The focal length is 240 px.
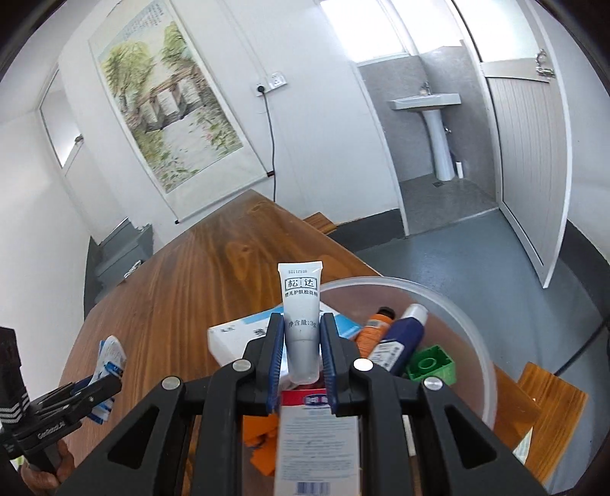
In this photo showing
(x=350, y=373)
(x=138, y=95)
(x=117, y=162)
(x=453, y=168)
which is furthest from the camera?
(x=453, y=168)

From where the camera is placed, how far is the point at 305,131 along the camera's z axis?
3.586 feet

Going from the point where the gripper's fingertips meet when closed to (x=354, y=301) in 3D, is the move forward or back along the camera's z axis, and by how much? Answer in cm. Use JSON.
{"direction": "forward", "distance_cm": 9.7}

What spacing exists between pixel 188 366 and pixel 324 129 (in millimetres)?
1183

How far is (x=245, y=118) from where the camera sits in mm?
1057

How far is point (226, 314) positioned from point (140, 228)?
67.71 inches

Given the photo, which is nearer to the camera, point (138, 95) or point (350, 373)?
point (350, 373)

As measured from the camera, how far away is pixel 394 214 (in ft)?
4.41

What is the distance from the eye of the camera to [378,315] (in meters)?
0.19

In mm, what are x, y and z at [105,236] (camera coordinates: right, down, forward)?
(-1869, -231, 1673)

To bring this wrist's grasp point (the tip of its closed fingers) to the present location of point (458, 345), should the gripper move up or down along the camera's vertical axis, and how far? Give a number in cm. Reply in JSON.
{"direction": "down", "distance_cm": 2.7}

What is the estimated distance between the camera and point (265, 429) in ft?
0.43

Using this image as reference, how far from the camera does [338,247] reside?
1.109 ft

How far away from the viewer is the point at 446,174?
1719 millimetres

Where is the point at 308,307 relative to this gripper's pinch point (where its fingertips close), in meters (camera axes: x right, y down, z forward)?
(0.003, -0.013, -0.011)

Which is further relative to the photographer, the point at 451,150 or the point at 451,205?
the point at 451,150

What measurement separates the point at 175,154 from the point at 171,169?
0.348ft

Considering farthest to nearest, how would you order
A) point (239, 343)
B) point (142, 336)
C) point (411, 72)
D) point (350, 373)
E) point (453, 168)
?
point (453, 168) > point (411, 72) > point (142, 336) > point (239, 343) > point (350, 373)

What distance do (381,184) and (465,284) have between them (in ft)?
2.35

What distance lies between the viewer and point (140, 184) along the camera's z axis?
1.30 m

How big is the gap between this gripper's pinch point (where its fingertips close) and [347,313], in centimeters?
11.2

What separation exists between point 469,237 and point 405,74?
1.48m

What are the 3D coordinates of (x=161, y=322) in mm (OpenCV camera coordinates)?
(-272, 120, 389)

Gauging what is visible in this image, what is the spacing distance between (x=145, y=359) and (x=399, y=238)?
1.49m

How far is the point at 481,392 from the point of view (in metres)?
0.10

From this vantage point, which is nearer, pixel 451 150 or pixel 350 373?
pixel 350 373

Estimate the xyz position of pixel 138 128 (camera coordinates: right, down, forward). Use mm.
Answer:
(-1043, -848, 1061)
